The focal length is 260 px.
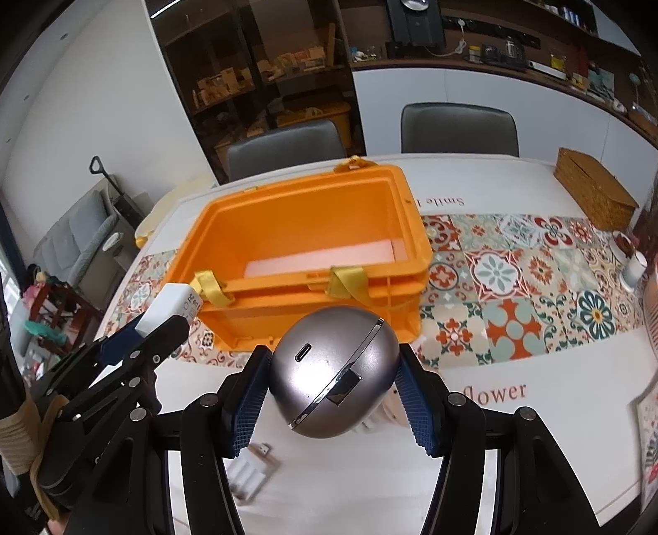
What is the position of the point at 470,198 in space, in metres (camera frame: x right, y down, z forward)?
(0.298, -0.151, 0.471)

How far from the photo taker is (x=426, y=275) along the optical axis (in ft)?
0.692

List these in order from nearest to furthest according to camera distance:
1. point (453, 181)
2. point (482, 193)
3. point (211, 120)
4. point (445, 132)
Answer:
point (482, 193) → point (453, 181) → point (445, 132) → point (211, 120)

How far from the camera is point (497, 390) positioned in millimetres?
231

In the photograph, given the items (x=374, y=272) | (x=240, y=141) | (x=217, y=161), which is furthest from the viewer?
(x=217, y=161)

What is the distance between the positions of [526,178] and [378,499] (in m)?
0.737

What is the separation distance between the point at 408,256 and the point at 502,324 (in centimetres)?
18.9

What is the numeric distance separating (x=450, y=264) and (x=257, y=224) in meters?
0.307

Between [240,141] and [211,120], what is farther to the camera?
[211,120]

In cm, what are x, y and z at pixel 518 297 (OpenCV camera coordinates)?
(27.8, 3.9, 30.1)

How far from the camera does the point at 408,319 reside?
29.1 centimetres

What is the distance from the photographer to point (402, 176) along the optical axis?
0.297m

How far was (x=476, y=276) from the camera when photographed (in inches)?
13.57

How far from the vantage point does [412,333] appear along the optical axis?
0.292 meters

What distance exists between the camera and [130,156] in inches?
56.42

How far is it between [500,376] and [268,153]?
31.01 inches

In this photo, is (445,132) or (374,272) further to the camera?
(445,132)

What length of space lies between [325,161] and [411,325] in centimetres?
56.1

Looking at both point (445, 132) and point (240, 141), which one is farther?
point (240, 141)

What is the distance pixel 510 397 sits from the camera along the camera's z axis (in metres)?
0.219

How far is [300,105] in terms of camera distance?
1295mm

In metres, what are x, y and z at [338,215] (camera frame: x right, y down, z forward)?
(0.014, -0.077, 0.371)

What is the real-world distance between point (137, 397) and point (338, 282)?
160mm
